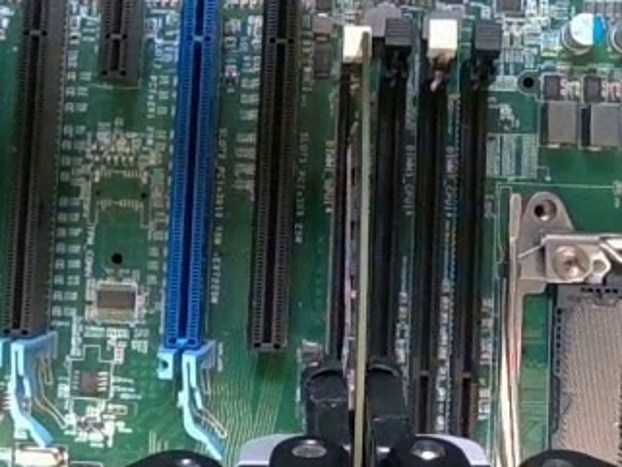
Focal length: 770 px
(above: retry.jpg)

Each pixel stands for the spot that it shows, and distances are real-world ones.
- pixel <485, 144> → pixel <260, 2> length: 6.8 cm.
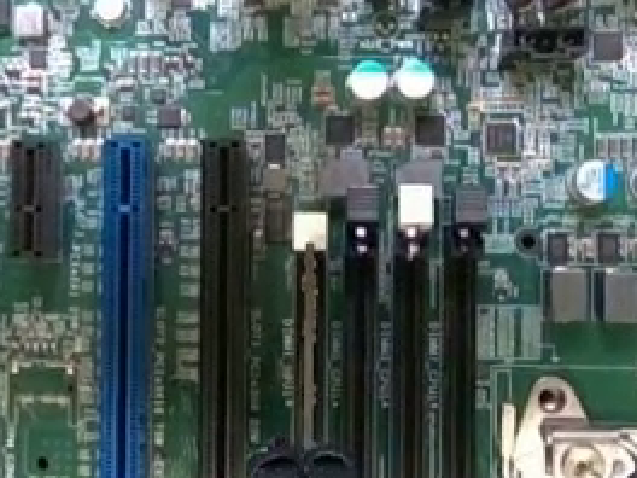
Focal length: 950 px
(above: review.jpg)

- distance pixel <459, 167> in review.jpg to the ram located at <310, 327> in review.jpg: 5.2 cm.
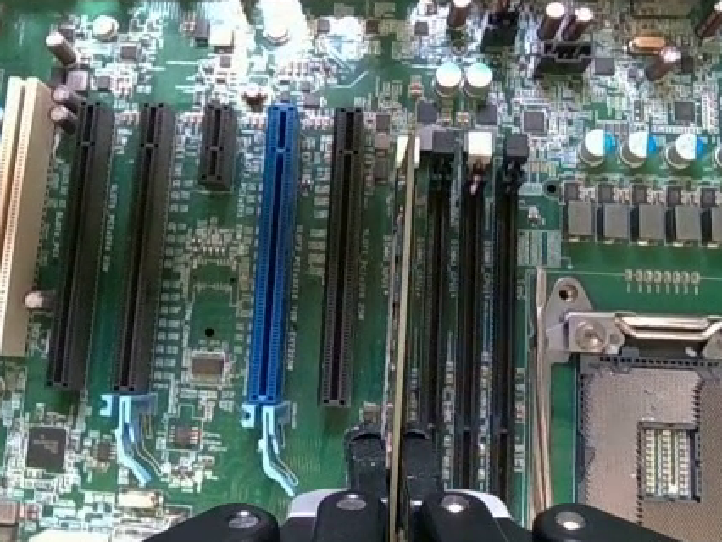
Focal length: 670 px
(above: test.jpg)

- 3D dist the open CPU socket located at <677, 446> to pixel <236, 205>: 14.8 cm.
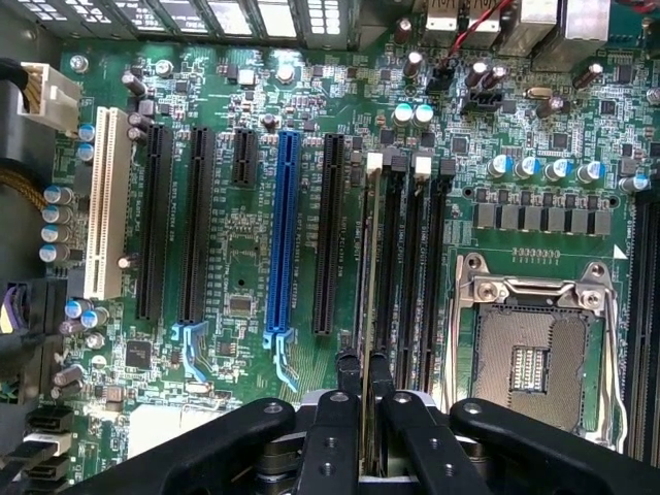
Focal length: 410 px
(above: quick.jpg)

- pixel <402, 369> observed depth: 18.4 cm.
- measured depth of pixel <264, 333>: 18.0 cm.
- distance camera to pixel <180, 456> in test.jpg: 19.8 cm.
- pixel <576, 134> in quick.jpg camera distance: 18.5 cm.
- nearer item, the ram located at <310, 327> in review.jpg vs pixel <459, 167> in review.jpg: The ram located at <310, 327> in review.jpg.
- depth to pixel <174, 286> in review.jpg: 20.3 cm.
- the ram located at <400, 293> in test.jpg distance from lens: 19.9 cm.
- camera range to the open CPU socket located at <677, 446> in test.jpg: 19.3 cm.
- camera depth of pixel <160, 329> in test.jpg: 20.3 cm.
